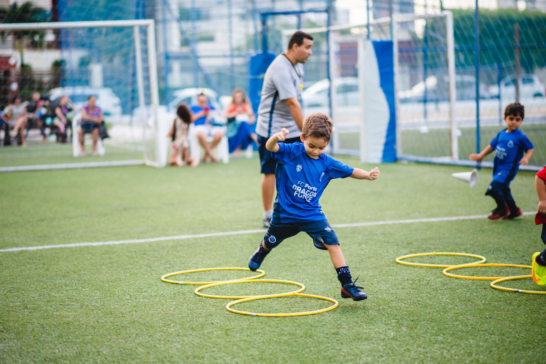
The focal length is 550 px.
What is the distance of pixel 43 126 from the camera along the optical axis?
16594 mm

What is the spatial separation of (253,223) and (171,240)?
3.46 ft

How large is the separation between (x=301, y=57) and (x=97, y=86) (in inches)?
588

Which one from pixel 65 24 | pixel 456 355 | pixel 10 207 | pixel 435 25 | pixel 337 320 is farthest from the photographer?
pixel 435 25

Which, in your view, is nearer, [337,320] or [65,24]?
[337,320]

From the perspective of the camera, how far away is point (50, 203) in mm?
7652

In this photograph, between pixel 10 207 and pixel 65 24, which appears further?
pixel 65 24

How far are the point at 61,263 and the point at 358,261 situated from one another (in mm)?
2437

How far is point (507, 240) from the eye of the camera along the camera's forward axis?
16.3 ft

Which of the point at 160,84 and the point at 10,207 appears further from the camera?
the point at 160,84

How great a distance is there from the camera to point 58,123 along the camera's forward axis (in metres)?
17.3

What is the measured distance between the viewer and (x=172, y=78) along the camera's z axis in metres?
26.0

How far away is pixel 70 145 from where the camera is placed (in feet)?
57.7

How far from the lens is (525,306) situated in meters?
3.34

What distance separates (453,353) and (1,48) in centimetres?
1350

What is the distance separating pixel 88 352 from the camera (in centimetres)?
283

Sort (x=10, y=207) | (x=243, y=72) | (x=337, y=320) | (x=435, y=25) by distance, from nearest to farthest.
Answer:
(x=337, y=320) < (x=10, y=207) < (x=435, y=25) < (x=243, y=72)

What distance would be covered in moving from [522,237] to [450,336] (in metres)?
2.54

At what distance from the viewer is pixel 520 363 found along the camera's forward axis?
102 inches

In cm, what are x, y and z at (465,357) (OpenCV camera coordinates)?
(93, 85, 267)

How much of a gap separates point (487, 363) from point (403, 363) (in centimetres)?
39

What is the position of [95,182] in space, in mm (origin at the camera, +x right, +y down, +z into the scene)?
(-3114, 17, 9742)

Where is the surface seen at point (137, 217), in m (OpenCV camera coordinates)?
(-1.61, 0.42, 6.57)
